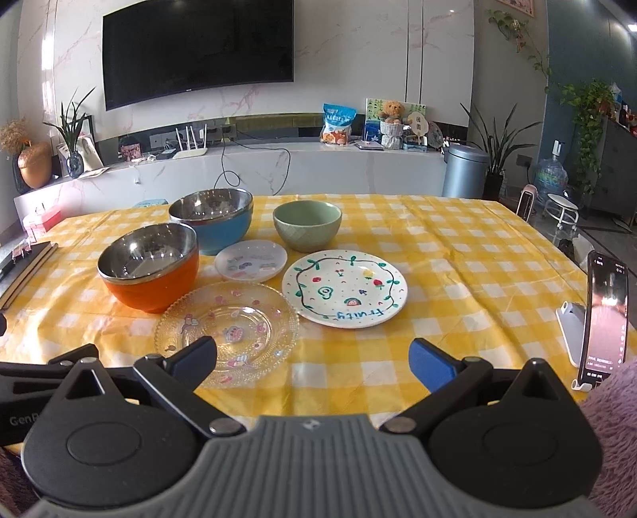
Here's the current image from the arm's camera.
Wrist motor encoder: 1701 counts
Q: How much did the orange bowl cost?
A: Can't tell from the photo
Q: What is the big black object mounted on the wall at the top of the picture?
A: A flat-screen TV
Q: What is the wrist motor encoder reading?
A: The wrist motor encoder reads 1701 counts.
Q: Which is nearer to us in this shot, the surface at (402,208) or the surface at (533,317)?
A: The surface at (533,317)
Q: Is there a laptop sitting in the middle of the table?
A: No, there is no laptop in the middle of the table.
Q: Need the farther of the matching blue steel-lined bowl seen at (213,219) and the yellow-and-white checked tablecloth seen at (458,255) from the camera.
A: The yellow-and-white checked tablecloth
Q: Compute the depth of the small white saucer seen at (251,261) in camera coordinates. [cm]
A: 40.5 cm
